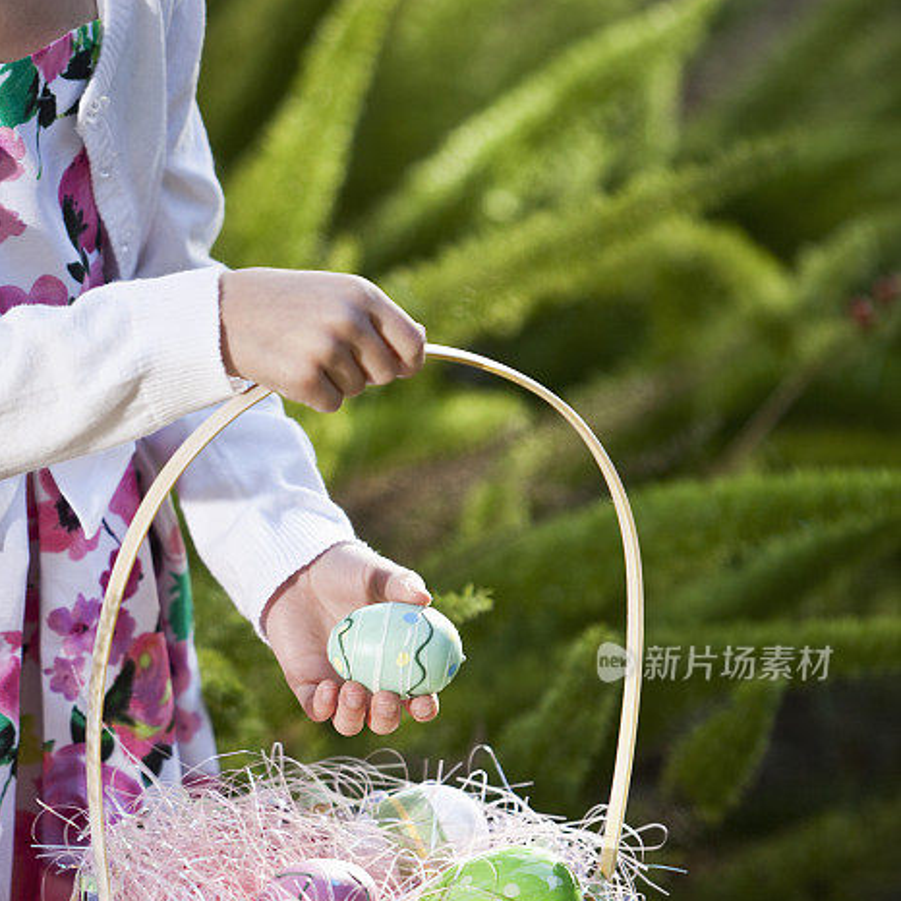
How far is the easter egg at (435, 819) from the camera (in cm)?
188.2
